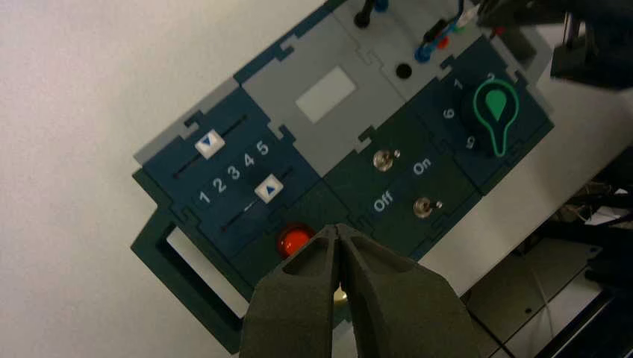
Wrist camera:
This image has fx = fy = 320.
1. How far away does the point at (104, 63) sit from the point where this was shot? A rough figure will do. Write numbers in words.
Thirty-three centimetres
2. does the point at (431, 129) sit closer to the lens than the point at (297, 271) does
Nope
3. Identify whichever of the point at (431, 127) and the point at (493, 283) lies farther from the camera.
The point at (493, 283)
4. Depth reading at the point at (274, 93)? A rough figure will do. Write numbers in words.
Twenty-six centimetres
